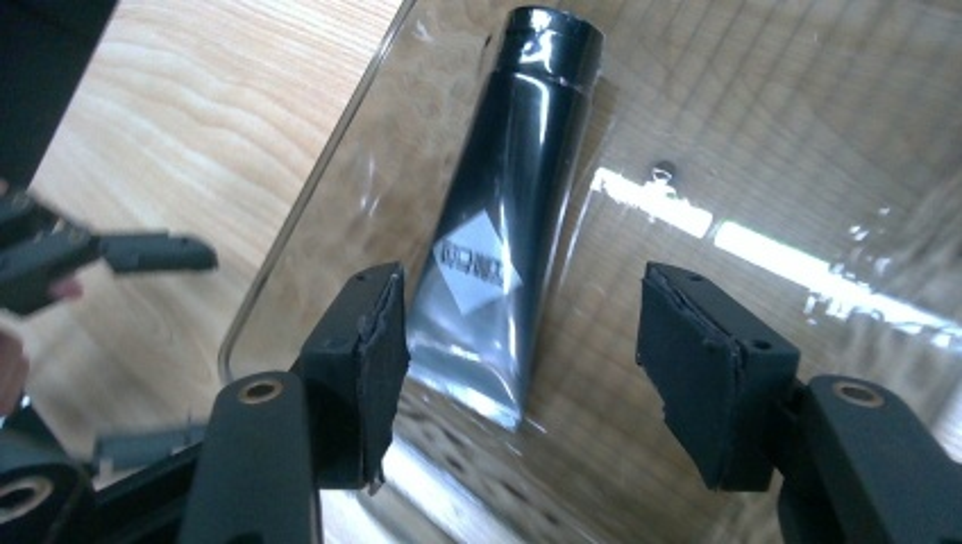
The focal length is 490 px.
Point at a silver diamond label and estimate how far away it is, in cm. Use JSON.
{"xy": [473, 255], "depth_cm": 17.6}
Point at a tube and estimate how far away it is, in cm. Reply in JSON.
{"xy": [475, 309], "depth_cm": 17.7}
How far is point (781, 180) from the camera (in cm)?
16.9
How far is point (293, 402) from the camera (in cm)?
6.5
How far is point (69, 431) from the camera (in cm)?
29.1
